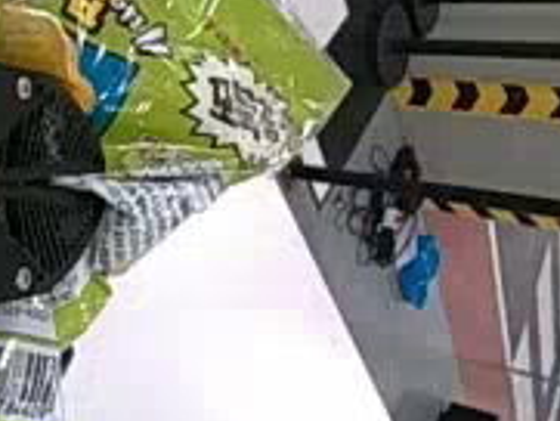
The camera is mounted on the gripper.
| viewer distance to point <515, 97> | 2.48 m. |
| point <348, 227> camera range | 2.64 m. |
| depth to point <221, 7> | 0.30 m. |
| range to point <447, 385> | 4.15 m. |
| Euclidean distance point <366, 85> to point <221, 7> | 2.33 m. |
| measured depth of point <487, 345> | 4.93 m. |
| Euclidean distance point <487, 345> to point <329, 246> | 2.88 m. |
